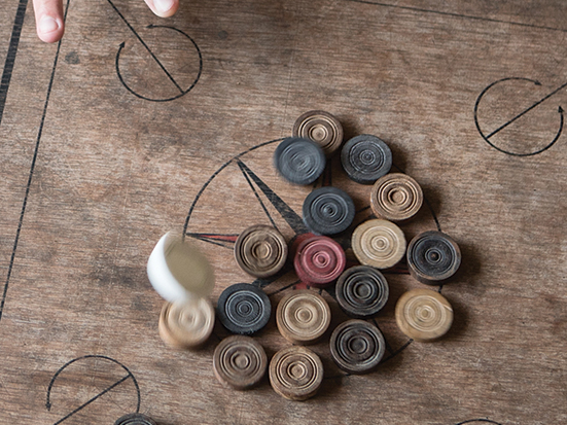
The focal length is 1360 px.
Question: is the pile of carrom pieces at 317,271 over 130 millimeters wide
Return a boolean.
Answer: True

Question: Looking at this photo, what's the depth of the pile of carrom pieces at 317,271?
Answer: 75.6 centimeters

